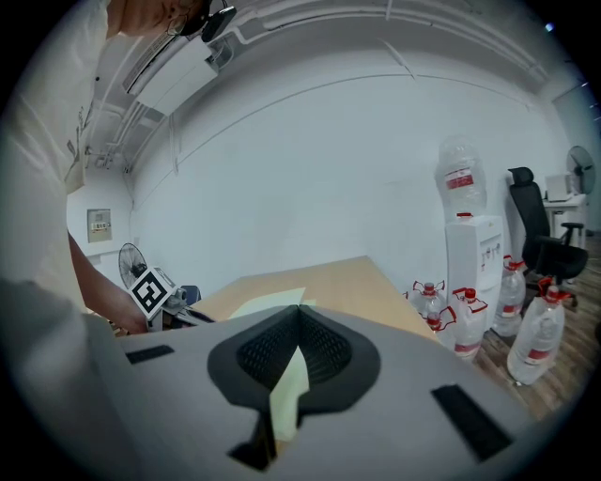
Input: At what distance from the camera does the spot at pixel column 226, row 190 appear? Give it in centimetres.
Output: Roughly 109.2 centimetres
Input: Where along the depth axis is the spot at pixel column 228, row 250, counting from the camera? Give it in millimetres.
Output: Roughly 1135 millimetres
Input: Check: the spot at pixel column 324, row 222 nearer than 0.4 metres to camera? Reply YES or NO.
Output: NO
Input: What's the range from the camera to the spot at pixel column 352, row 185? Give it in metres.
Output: Roughly 0.858 metres
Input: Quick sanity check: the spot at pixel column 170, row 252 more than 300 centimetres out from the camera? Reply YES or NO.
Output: NO
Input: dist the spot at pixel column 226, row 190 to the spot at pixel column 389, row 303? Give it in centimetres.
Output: Roughly 129.0 centimetres
